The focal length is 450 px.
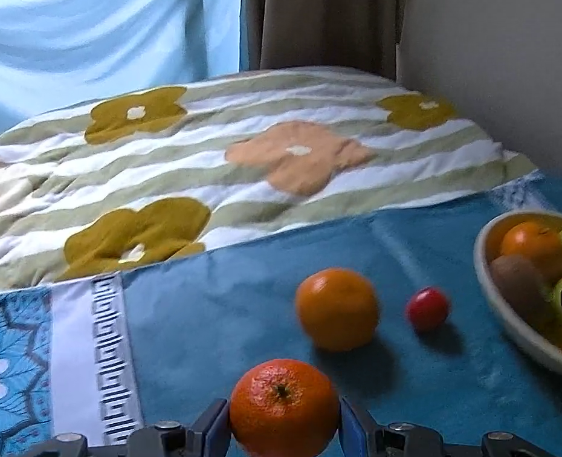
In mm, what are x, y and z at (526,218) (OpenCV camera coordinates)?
(232, -17, 386)

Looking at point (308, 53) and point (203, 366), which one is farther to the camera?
point (308, 53)

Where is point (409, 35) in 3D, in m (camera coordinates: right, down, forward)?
(0.429, -0.678, 1.410)

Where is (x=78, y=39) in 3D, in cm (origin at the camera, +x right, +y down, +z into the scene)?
(-65.8, -65.3, 130.2)

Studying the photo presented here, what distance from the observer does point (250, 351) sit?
0.30 m

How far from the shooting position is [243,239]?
70.1 cm

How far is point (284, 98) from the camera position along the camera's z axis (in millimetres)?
1125

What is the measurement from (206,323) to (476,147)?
2.597 feet

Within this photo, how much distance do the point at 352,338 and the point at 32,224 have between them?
0.72 m

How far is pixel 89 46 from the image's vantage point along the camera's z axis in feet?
4.37

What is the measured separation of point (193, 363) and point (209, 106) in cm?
91.1

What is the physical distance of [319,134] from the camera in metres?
0.98

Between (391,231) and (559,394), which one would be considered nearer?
(559,394)

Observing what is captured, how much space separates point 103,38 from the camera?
1336 millimetres

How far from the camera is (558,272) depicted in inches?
12.41

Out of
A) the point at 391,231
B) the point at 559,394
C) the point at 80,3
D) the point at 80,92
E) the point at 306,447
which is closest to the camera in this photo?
the point at 306,447

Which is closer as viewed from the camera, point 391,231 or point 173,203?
point 391,231

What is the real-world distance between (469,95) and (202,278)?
3.822 ft

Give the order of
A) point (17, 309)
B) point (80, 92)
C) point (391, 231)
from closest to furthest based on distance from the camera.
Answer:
point (17, 309), point (391, 231), point (80, 92)

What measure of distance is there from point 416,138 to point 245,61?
0.80 metres

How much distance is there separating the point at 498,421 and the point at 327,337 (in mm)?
129

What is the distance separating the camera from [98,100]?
3.871 feet

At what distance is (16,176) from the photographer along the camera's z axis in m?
0.90
